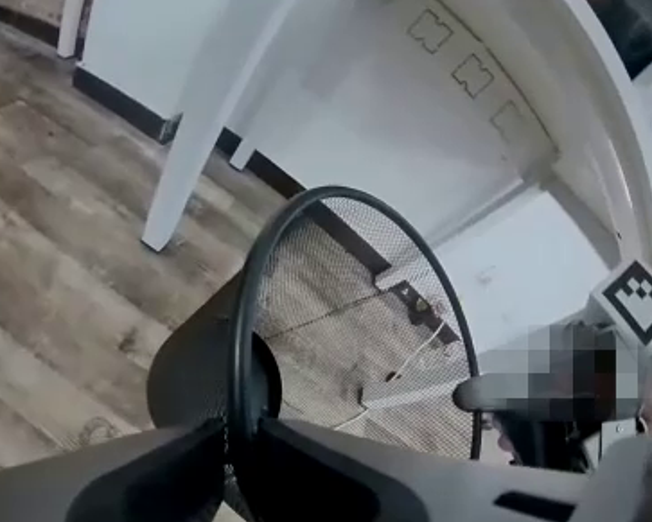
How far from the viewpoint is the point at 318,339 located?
2.527ft

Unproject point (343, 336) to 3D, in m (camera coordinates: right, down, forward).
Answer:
(0.062, 0.235, 0.855)

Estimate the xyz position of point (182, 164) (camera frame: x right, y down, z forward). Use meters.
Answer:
(-0.226, -0.168, 0.395)

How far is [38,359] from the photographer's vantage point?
266 millimetres

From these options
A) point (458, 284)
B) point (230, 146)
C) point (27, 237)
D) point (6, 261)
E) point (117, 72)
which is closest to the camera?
point (6, 261)

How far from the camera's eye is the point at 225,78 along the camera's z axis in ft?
1.02

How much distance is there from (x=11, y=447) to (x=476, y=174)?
1305 millimetres

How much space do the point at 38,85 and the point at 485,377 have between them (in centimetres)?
133.0

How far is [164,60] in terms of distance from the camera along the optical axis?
0.59 meters

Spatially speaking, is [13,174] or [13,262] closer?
[13,262]

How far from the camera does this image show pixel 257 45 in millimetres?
288

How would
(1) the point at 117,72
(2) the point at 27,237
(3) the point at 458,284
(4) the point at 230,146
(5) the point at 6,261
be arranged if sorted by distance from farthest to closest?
1. (3) the point at 458,284
2. (4) the point at 230,146
3. (1) the point at 117,72
4. (2) the point at 27,237
5. (5) the point at 6,261

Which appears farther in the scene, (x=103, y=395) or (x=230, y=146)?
(x=230, y=146)

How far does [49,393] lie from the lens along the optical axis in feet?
0.84

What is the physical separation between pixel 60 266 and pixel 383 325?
1.03m

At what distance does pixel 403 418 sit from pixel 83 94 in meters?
1.60

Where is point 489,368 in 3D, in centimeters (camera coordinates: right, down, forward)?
(36.8, 22.0, 56.3)

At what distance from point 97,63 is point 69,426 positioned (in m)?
1.04

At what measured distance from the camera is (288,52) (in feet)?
2.37

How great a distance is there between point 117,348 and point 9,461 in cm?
27.7

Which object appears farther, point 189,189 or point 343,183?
point 343,183

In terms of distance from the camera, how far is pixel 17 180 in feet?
1.19

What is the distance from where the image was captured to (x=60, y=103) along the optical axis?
0.55 m
